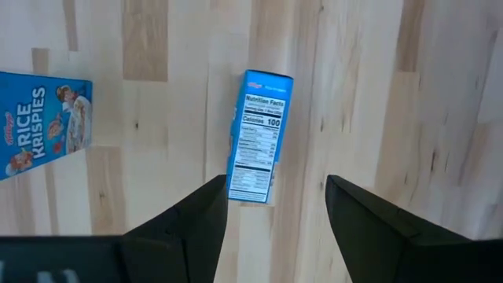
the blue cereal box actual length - 12 cm
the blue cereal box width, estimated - 5 cm
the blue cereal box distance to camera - 24 cm
